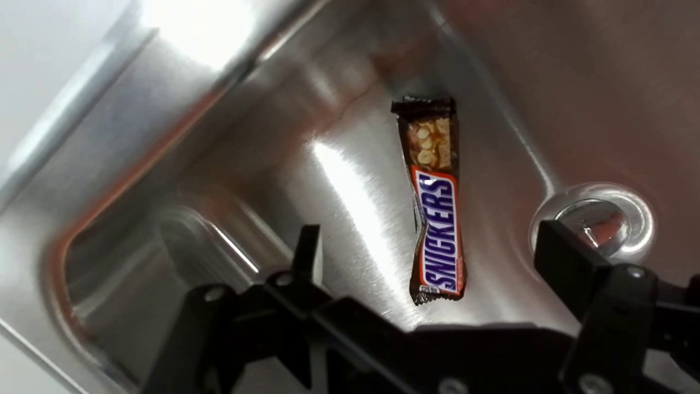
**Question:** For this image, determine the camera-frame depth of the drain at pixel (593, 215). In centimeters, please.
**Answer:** 23.7

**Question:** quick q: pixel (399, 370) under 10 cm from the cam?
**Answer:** yes

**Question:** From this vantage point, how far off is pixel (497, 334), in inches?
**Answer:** 3.7

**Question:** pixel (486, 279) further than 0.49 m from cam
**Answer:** no

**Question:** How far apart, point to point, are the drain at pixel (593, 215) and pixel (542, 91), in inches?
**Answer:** 3.2

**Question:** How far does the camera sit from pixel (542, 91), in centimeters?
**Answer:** 21.4

